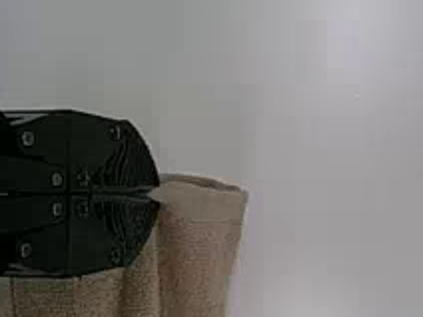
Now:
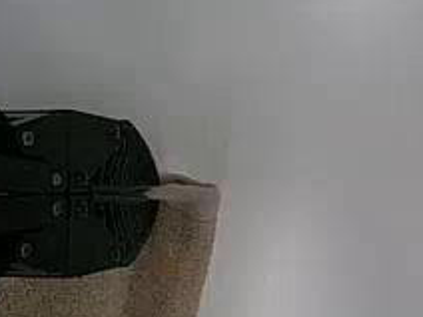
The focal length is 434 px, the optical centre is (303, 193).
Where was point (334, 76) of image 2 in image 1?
[320, 124]
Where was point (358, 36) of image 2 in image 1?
[335, 94]
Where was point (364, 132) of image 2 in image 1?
[351, 166]
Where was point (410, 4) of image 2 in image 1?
[372, 67]
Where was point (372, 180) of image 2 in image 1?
[364, 205]
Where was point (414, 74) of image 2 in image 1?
[384, 118]
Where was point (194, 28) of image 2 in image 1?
[215, 98]
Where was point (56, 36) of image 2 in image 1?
[126, 110]
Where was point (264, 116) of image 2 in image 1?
[270, 157]
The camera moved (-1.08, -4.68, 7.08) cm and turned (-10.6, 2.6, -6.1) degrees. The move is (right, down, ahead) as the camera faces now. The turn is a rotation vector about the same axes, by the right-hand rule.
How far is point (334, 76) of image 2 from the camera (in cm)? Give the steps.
Same point in image 1: (320, 124)
Lens distortion: small
Without the rotation = (320, 124) rotated by (10.6, -2.6, 6.1) degrees = (313, 40)
Parallax in y = 40 − 76 = -36 px
Pixels from centre = 40 − 193 = -153 px
Depth = (focal length × move down − pixels from centre × move ahead) / parallax = (434 × (-4.68) − (-153) × 7.08) / (-36) = (-2031.12 − (-1083.24)) / (-36) = -947.88 / (-36) = 26.3 cm
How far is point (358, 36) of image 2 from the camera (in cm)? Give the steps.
Same point in image 1: (335, 94)
Lens distortion: small
Without the rotation = (335, 94) rotated by (10.6, -2.6, 6.1) degrees = (332, 9)
Parallax in y = 9 − 36 = -27 px
Pixels from centre = 9 − 193 = -184 px
Depth = (focal length × move down − pixels from centre × move ahead) / parallax = (434 × (-4.68) − (-184) × 7.08) / (-27) = (-2031.12 − (-1302.72)) / (-27) = -728.4 / (-27) = 27.0 cm
